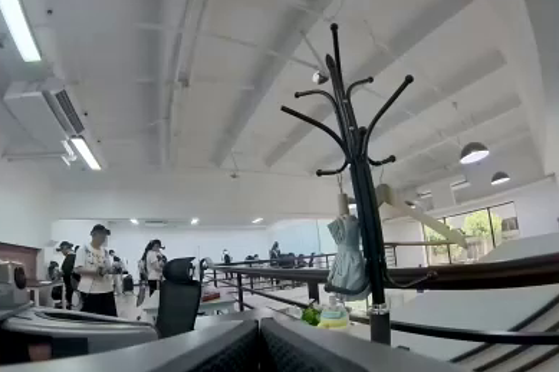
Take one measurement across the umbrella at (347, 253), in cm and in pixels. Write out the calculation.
True size ≈ 19.9 cm
Edge pixels: (347, 214), (347, 295)
Size in the image = 295 - 214 = 81 px
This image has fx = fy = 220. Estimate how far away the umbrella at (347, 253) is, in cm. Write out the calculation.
Depth = focal length * true size / size in the image = 220 * 19.9 / 81 = 54.0 cm
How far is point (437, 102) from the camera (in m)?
2.985
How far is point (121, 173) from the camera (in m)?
4.407
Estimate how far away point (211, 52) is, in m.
2.267
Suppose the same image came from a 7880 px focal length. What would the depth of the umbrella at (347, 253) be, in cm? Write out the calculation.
Depth = focal length * true size / size in the image = 7880 * 19.9 / 81 = 1936.0 cm
